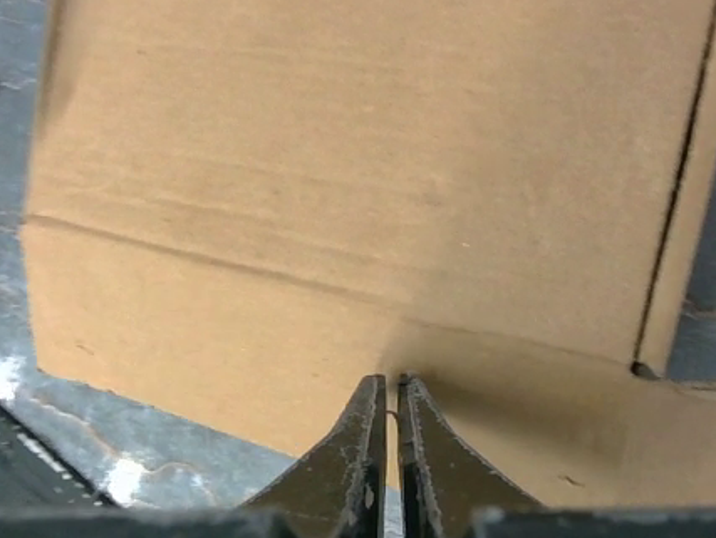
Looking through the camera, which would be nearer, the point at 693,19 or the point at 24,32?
the point at 693,19

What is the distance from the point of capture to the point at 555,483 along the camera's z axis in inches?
5.47

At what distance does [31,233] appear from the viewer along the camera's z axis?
19.7cm

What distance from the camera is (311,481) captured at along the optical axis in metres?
0.087

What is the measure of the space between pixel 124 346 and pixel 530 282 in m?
0.119

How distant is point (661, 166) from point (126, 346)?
0.147 metres

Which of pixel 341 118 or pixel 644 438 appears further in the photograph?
pixel 341 118

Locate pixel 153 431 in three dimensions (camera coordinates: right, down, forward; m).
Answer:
(-0.076, 0.061, 0.247)

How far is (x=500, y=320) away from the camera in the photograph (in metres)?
0.137

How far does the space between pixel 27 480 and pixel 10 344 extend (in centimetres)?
5.7

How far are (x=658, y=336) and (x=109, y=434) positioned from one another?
210mm

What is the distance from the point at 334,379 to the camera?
159 mm

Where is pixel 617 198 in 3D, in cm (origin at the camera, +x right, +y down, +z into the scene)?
(5.1, -1.4, 12.7)

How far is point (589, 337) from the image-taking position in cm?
12.9

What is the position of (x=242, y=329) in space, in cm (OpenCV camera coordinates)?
(-2.9, 1.6, 16.9)

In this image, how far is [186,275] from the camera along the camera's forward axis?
174mm

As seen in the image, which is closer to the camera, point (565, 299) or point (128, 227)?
point (565, 299)

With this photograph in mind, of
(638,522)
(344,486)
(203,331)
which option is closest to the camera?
(638,522)

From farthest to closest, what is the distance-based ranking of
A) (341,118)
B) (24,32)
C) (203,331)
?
(24,32) > (203,331) > (341,118)

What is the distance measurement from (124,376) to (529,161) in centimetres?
13.0

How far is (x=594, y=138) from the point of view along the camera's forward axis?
5.11 inches

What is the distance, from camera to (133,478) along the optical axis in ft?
0.823

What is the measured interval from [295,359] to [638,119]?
0.094 metres
